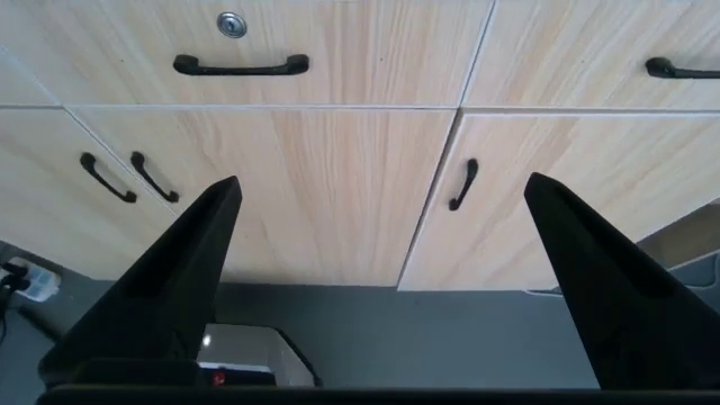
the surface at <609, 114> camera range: 43.9 cm.
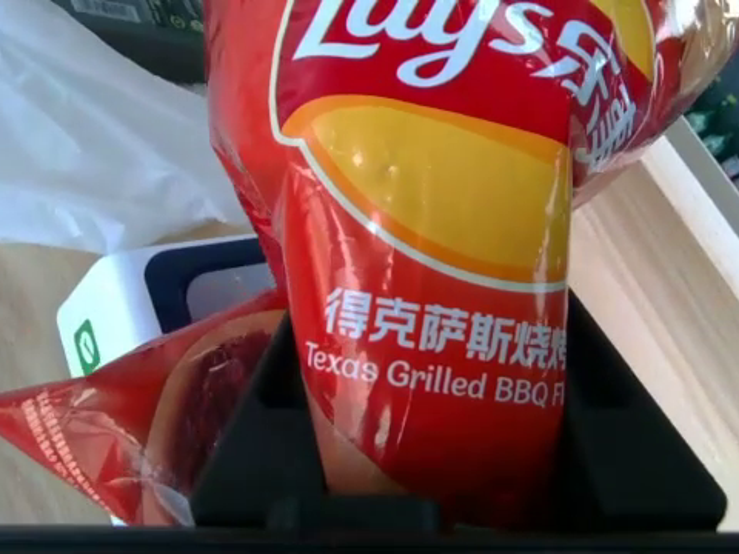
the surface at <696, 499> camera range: 6.1 cm.
